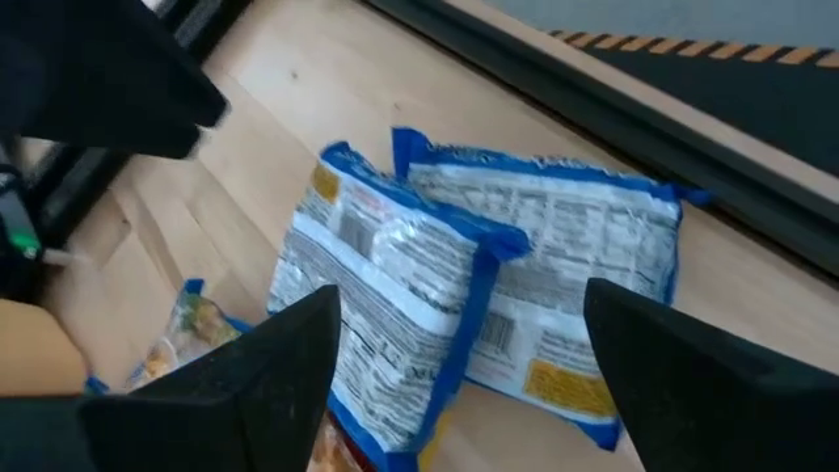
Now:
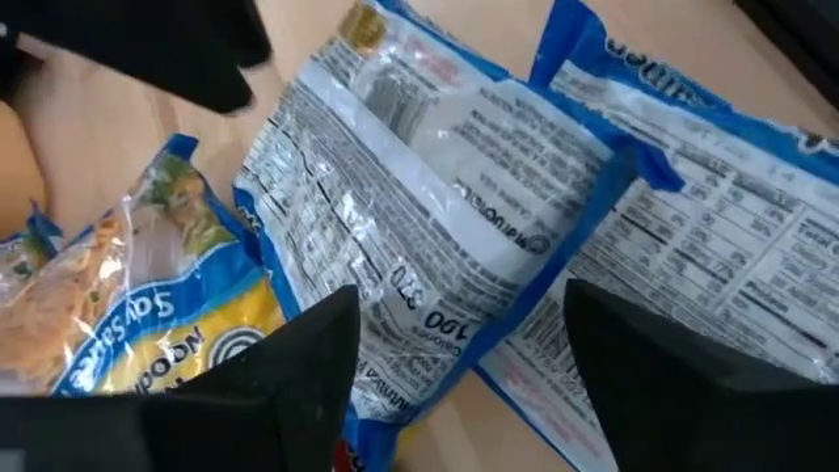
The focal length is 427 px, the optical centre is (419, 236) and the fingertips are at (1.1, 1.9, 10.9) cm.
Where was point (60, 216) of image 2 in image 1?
[102, 378]
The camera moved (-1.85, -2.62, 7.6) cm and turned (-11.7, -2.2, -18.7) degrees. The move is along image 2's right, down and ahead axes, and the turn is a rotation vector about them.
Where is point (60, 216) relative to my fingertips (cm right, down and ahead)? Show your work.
Match in image 1: (102, 378)
Lens distortion: small
Without the rotation = (102, 378) rotated by (11.7, 2.2, 18.7) degrees = (119, 186)
Shift in x = 119 - 60 = 59 px
Pixels from centre = 119 - 419 = -300 px
Depth = (focal length · move right - pixels from centre · move ahead) / shift = (427 · (-1.85) - (-300) · 7.6) / 59 = (-789.95 - (-2280)) / 59 = 1490.05 / 59 = 25.3 cm
Right of the camera ≈ -21.6 cm
Down from the camera ≈ -1.2 cm
Offset = (right, down, depth) - fingertips = (-21.6, -1.2, 25.3) - (1.1, 1.9, 10.9) = (-22.7, -3.1, 14.4) cm
Would closing now pinch that exact spot? no
